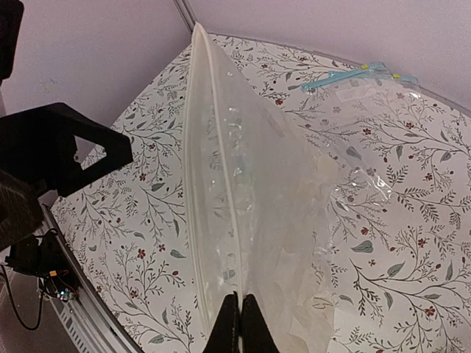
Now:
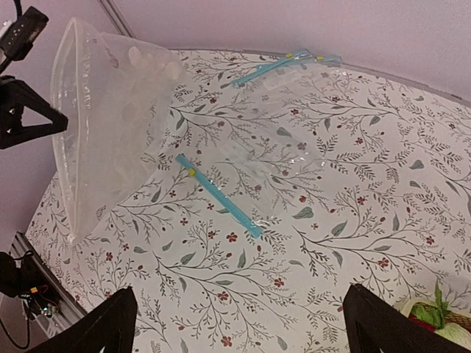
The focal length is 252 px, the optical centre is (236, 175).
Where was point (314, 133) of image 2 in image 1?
[385, 160]
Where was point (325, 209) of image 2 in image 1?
[385, 246]
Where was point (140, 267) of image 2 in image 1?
[176, 273]
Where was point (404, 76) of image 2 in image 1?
out of view
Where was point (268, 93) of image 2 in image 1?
[340, 105]
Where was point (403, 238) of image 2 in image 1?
[453, 289]
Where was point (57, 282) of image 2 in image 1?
[78, 267]
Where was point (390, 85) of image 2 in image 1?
[463, 120]
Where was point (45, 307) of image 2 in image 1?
[63, 291]
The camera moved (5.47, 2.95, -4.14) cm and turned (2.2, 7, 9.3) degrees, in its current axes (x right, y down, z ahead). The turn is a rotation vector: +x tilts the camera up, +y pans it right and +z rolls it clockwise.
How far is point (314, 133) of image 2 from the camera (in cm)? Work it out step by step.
Same point in image 1: (385, 160)
Lens distortion: too large to triangulate
Depth by eye: about 44.3 cm
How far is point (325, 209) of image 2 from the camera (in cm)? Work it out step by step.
Same point in image 1: (385, 246)
Lens distortion: too large to triangulate
Depth by eye: about 37.8 cm
